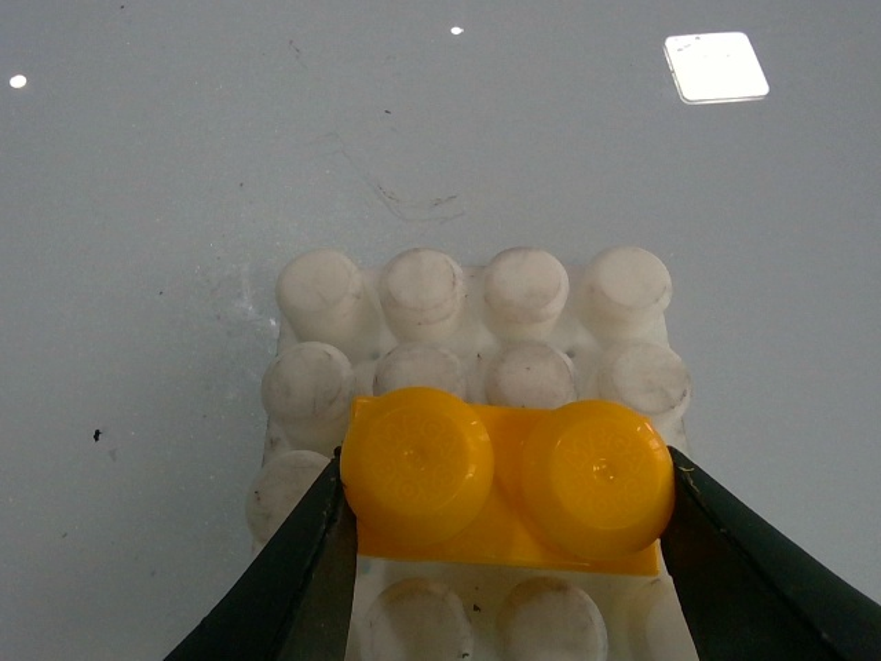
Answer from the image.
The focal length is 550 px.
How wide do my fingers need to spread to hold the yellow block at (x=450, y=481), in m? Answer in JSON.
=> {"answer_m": 0.028}
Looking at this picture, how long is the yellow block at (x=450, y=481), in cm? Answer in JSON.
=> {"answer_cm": 5.2}
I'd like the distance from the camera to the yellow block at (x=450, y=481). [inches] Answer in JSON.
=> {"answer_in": 3.6}
